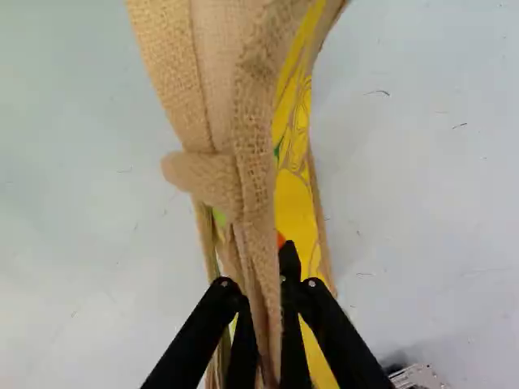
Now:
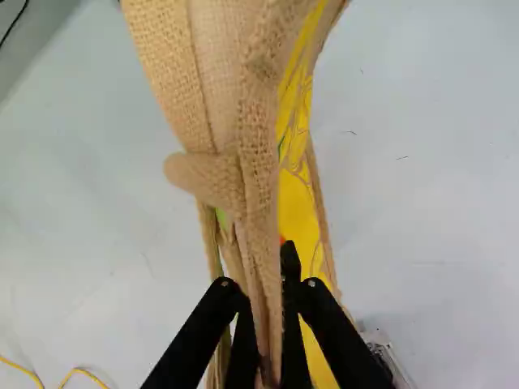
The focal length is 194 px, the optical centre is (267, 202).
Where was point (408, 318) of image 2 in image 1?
[462, 339]
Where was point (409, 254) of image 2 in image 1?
[467, 260]
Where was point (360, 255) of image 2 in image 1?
[401, 268]
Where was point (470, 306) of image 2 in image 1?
out of view
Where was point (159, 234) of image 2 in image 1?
[121, 263]
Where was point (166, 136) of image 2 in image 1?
[107, 124]
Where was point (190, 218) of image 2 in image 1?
[159, 238]
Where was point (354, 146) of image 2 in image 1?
[389, 112]
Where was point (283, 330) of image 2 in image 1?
on the gripper
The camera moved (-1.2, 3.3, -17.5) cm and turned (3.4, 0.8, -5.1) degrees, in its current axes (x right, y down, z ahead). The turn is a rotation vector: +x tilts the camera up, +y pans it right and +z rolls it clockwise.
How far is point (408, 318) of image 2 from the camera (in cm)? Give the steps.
Match in image 1: (462, 339)
Lens distortion: too large to triangulate
Depth ≈ 62.2 cm
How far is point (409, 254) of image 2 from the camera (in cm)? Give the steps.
Match in image 1: (467, 260)
Lens distortion: too large to triangulate
Depth ≈ 58.6 cm
